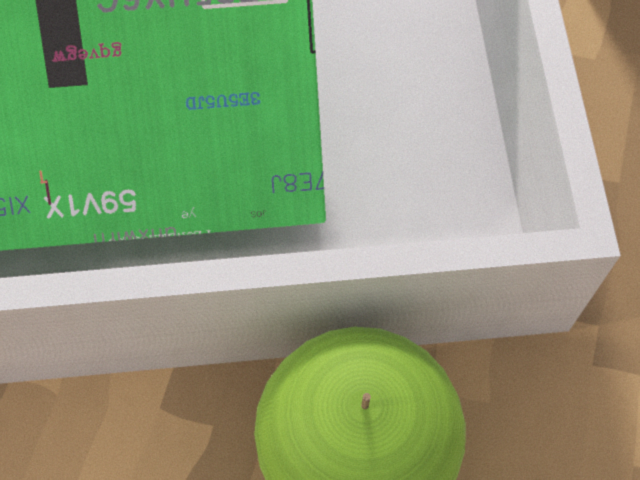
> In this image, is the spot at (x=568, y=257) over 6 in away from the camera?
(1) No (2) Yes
(2) Yes
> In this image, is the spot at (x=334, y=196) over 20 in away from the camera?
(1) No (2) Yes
(1) No
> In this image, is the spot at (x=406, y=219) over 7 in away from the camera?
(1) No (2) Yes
(2) Yes
